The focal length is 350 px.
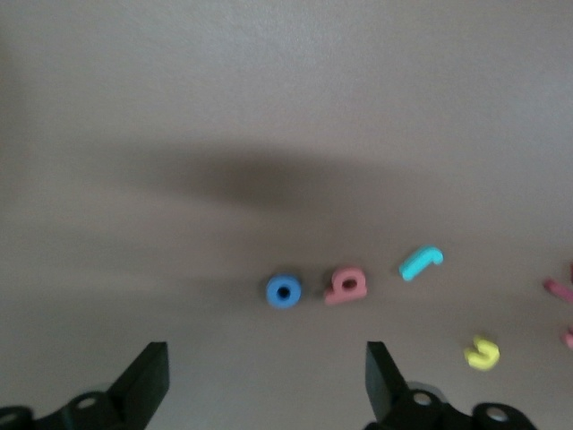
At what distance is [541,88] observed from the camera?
0.746 feet

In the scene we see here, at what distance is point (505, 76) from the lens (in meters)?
0.223

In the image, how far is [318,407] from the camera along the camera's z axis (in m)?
0.305

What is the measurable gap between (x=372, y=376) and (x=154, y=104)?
7.49 inches

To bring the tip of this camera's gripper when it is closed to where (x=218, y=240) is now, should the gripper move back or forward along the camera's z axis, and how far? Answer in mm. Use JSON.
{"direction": "forward", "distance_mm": 80}

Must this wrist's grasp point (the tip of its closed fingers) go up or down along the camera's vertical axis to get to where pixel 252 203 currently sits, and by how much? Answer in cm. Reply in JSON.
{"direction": "up", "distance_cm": 7.3}

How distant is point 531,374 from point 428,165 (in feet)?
0.761

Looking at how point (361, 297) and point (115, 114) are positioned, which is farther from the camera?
point (361, 297)

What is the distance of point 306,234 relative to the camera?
0.815ft

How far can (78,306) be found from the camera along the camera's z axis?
252mm

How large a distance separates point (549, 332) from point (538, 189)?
0.137m

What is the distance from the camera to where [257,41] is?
20.4 centimetres

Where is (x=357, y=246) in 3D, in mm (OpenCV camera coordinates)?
(50, 20, 255)

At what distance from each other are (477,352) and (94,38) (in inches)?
14.50

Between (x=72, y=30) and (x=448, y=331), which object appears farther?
(x=448, y=331)

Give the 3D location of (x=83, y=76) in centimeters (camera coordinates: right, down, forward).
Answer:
(-12.1, -8.4, 20.2)

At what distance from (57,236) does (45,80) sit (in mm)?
100

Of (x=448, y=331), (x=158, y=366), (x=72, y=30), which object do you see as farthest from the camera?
(x=448, y=331)

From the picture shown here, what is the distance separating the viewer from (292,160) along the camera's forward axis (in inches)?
9.04

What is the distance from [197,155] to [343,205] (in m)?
0.104

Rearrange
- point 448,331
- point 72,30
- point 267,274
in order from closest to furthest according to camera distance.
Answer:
1. point 72,30
2. point 267,274
3. point 448,331

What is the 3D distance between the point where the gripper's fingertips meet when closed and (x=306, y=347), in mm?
128

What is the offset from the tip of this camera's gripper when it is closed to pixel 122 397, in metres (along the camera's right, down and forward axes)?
(-0.045, -0.003, -0.051)

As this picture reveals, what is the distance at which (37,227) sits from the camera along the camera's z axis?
0.229 m

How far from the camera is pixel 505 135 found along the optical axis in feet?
0.776

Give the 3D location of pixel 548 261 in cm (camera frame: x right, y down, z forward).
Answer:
(20.7, 3.4, 27.4)

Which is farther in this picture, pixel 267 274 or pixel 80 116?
pixel 267 274
